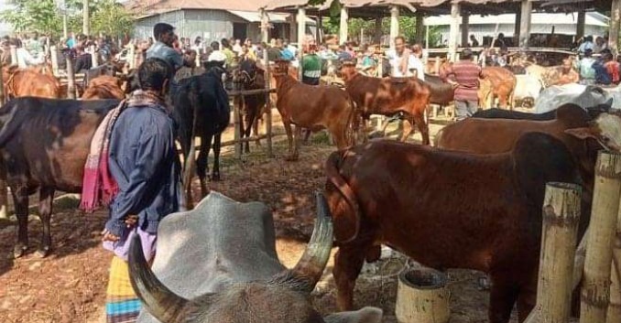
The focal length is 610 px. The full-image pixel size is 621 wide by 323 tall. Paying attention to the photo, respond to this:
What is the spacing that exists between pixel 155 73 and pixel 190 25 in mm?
35521

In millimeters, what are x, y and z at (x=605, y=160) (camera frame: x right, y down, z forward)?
(1088, -3, 2264)

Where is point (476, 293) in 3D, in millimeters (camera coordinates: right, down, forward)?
(1565, 1242, 5785)

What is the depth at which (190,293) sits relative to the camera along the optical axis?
288 centimetres

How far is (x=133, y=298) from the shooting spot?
152 inches

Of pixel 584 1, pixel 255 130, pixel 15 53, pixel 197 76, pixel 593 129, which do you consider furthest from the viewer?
pixel 584 1

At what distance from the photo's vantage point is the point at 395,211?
4.71 meters

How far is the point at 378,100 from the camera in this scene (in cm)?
1265

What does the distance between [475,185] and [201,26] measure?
3590 cm

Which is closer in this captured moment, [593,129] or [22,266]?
[593,129]

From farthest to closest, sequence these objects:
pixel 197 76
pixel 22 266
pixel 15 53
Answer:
pixel 15 53
pixel 197 76
pixel 22 266

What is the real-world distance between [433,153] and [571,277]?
2.60 meters

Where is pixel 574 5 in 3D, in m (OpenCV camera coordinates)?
(10.58, -6.24, 24.61)

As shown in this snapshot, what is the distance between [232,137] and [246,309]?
1118cm

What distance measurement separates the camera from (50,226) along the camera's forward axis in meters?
7.25

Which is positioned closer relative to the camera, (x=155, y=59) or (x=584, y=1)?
(x=155, y=59)

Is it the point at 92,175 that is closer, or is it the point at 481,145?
the point at 92,175

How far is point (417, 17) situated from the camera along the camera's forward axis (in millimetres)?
28484

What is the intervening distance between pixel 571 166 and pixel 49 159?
188 inches

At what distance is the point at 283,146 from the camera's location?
12773 millimetres

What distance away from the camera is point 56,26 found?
39.3m

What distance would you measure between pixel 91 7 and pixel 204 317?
40.6m

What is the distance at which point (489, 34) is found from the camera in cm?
4319
